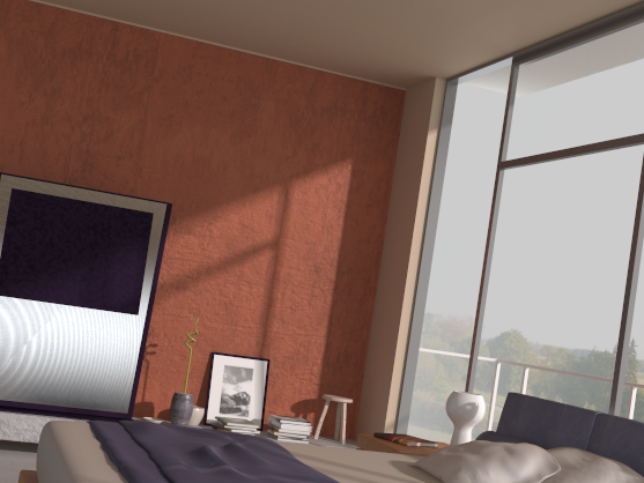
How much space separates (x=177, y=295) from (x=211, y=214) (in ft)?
2.19

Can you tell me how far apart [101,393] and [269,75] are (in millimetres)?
2760

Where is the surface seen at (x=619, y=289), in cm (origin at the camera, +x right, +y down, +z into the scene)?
(690, 111, 2353)

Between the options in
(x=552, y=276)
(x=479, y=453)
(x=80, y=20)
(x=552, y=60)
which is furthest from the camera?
(x=552, y=276)

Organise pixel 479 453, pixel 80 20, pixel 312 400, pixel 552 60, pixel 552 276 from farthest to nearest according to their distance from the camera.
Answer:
pixel 552 276, pixel 312 400, pixel 80 20, pixel 552 60, pixel 479 453

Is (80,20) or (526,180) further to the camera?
(526,180)

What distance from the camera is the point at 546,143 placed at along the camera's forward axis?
24.6 meters

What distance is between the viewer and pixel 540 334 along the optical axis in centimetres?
2404

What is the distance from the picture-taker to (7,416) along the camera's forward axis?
6.83 metres

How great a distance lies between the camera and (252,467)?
152 inches

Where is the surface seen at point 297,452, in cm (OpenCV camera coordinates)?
(-11, 97, 471)

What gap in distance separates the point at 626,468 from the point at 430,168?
409cm

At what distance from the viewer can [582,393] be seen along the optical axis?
23526 millimetres

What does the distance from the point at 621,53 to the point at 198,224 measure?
3326 millimetres

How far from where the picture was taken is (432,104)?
25.8 feet

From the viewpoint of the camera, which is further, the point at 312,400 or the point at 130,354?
the point at 312,400

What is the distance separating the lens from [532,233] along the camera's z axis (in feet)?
80.1

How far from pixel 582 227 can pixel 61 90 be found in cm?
1832

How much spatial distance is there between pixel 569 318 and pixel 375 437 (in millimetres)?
18816

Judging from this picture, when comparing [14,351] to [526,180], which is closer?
[14,351]

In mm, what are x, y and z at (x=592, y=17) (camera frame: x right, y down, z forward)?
(1576, -1303, 5947)

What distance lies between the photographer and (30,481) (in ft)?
14.8

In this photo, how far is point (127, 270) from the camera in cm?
725
